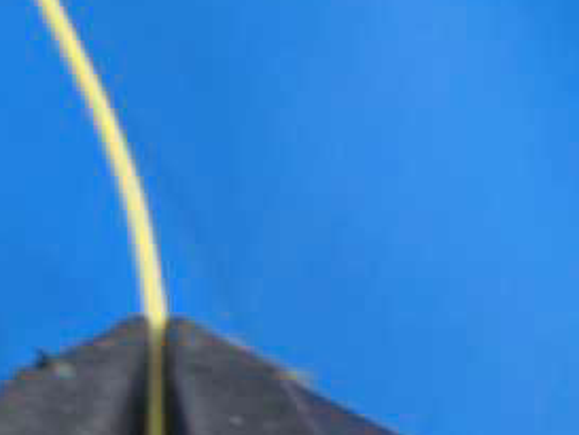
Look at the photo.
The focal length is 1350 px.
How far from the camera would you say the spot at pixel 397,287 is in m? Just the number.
0.227
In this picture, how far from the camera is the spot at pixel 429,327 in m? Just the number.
0.226
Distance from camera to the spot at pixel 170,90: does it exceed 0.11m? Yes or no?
yes
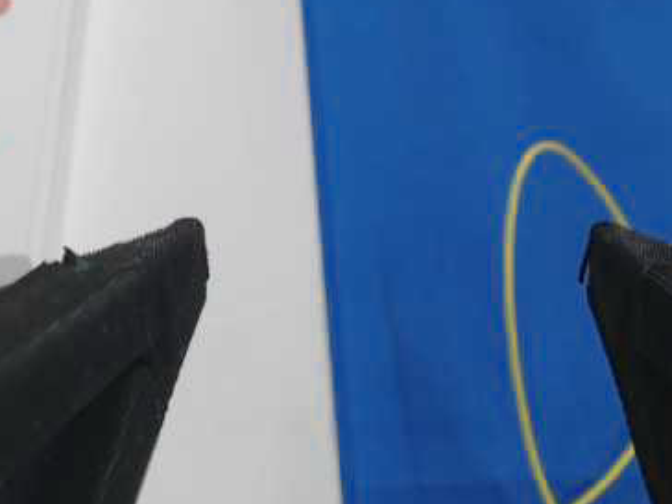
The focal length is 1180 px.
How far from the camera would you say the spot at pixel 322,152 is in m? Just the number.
0.381
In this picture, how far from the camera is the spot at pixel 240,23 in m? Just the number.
0.436
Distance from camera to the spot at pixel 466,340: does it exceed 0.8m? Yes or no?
no
